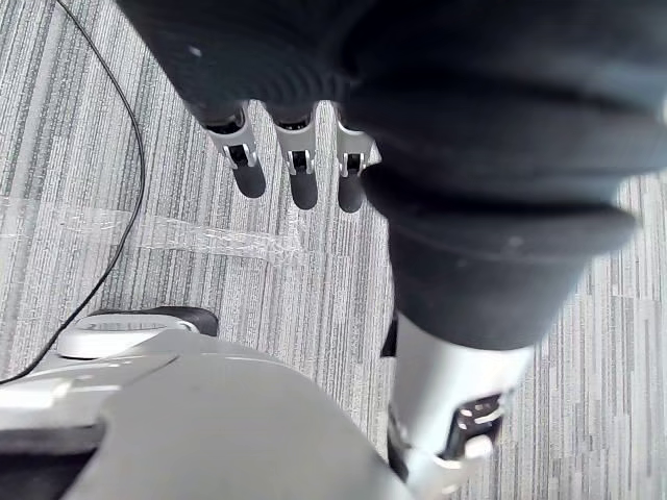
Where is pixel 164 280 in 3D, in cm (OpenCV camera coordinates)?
(-29.4, 3.6, 52.1)

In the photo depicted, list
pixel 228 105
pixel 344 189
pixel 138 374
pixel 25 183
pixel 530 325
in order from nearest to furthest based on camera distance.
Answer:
pixel 530 325, pixel 228 105, pixel 138 374, pixel 344 189, pixel 25 183

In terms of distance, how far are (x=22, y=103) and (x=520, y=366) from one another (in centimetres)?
70.9

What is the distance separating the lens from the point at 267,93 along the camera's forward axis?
6.7cm

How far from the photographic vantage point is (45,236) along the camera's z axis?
472mm

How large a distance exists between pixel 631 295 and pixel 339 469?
1.542 metres

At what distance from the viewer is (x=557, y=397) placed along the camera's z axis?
921 mm

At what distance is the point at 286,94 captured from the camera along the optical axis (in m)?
0.067

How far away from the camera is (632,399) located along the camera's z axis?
1.127m

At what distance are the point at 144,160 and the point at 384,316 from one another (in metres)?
0.529

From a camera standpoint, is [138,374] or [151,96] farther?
[151,96]

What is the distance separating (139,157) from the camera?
523mm

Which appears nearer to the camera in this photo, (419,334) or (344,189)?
(419,334)

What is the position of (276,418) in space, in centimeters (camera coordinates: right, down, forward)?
(-2.1, 5.0, 10.0)

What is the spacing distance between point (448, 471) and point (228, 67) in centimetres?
14.4

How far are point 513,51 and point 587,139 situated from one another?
15 millimetres

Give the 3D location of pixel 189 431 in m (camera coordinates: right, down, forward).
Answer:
(-0.043, 0.049, 0.089)

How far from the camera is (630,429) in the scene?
1106 millimetres

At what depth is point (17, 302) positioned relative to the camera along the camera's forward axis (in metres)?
0.454

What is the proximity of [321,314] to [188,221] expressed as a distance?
29.2 cm

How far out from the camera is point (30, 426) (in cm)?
9.6

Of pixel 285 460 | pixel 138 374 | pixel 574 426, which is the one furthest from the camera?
pixel 574 426

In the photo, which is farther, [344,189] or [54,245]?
[54,245]
